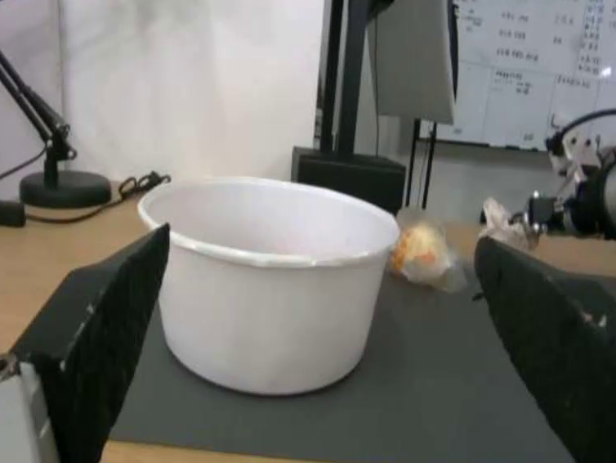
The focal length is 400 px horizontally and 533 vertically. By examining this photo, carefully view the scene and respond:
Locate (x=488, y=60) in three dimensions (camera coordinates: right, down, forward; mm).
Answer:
(1222, -867, 2749)

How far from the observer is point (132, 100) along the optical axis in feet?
2.653

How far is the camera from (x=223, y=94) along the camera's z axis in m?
0.817

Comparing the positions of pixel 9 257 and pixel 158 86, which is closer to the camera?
pixel 9 257

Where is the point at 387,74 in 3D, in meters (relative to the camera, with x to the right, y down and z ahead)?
(0.393, -0.580, 1.996)

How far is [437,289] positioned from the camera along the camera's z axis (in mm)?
517

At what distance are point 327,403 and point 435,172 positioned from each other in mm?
2981

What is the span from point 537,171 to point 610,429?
3517mm

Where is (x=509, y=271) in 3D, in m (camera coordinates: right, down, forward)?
(0.056, 0.009, 0.112)

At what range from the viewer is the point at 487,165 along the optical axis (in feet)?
10.197

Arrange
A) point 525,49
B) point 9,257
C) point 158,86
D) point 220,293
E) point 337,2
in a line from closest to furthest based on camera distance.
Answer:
point 220,293
point 9,257
point 158,86
point 337,2
point 525,49

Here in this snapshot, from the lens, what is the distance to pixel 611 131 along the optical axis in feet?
9.193

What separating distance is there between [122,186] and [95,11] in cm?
29.2

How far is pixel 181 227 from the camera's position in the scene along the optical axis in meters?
0.387

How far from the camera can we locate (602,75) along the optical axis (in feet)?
9.213

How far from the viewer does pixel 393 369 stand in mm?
352

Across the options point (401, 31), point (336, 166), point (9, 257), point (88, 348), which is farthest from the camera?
point (401, 31)

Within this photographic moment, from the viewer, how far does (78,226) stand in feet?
1.856

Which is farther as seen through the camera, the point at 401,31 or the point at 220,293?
the point at 401,31

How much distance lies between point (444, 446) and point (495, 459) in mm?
34

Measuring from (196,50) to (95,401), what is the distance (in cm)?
79.6

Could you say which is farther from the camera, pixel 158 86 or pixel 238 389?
pixel 158 86

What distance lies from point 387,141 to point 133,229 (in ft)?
8.509
